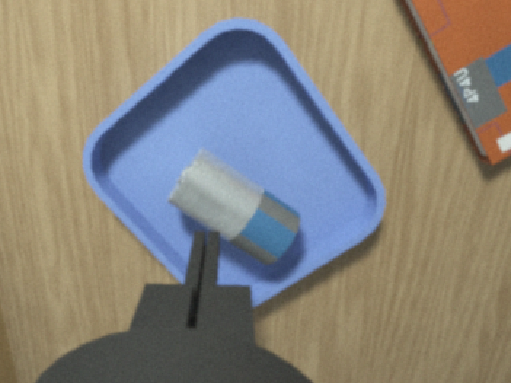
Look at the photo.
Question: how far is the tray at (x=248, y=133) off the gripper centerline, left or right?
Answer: 2 centimetres to the right

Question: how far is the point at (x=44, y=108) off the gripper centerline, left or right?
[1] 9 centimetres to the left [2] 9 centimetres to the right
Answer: 1

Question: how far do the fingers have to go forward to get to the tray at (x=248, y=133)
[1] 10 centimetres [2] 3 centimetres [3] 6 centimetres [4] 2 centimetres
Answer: 3

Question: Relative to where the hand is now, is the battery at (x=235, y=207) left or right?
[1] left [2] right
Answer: 2

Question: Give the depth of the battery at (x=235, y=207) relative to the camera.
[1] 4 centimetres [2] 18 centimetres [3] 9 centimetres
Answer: 2

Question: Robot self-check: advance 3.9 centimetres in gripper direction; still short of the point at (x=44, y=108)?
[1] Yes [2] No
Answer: 1

